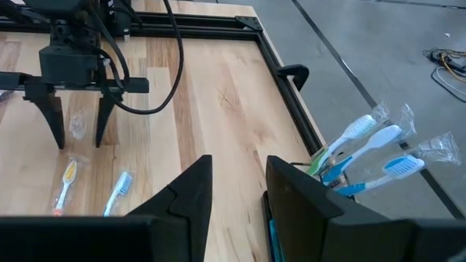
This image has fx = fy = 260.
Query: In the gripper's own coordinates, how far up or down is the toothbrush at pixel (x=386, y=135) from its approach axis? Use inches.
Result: 1.7 down
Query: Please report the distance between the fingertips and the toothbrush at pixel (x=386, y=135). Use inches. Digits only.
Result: 8.1
